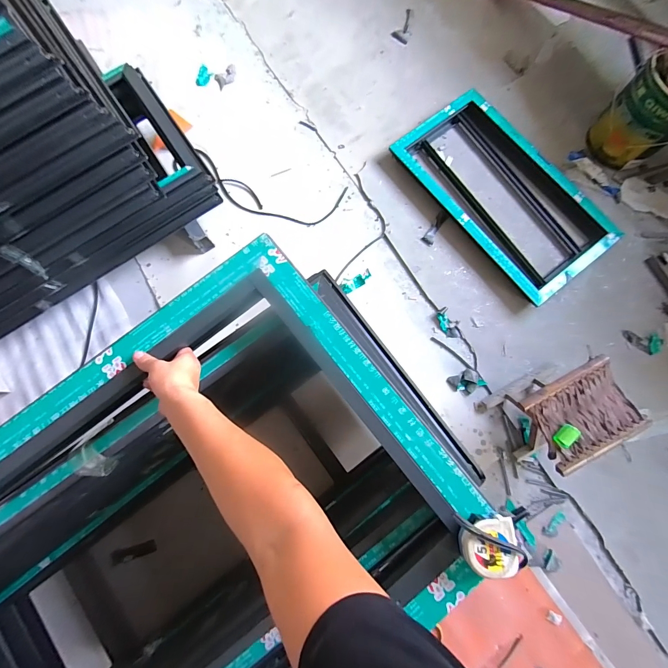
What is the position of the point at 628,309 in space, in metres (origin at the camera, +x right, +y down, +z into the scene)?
(1.202, -0.099, 1.328)

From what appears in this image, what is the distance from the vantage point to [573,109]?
156.4 cm

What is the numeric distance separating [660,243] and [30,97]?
2.128 metres

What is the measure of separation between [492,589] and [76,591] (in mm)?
1408

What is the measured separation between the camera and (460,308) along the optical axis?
134.1cm

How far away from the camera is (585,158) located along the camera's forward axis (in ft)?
4.733

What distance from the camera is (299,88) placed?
1.523 metres

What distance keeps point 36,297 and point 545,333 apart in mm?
1907

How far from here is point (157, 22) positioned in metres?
1.582

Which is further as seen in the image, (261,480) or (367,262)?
(367,262)

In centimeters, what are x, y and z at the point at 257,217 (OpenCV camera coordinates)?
(-33.0, -50.1, 140.0)

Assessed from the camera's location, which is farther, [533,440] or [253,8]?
[253,8]

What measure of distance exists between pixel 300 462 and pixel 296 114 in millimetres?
1506

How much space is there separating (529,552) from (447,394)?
23.44 inches

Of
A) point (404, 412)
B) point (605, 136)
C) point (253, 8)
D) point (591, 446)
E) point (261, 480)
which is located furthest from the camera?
point (253, 8)

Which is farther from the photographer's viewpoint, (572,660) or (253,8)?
(253,8)

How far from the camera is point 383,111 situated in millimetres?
1498

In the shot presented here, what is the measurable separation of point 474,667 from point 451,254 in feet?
4.845

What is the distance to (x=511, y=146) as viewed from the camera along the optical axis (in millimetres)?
1413

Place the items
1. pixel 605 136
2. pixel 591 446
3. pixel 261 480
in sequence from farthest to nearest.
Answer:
1. pixel 605 136
2. pixel 591 446
3. pixel 261 480

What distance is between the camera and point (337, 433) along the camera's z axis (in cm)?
116.0

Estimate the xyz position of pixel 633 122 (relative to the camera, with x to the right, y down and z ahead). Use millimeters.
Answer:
(1161, -823, 1264)

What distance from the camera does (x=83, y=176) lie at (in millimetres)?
906
